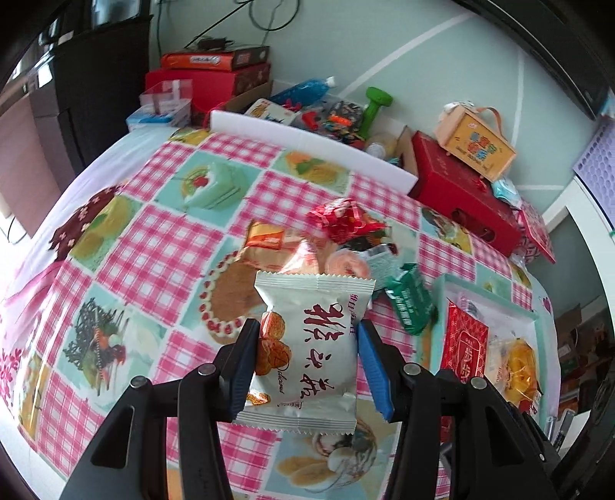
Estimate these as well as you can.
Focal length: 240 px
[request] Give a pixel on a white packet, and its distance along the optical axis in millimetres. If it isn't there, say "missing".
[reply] (307, 346), 110 millimeters
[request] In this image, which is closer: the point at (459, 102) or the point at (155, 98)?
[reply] The point at (155, 98).
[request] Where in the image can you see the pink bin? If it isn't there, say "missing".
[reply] missing
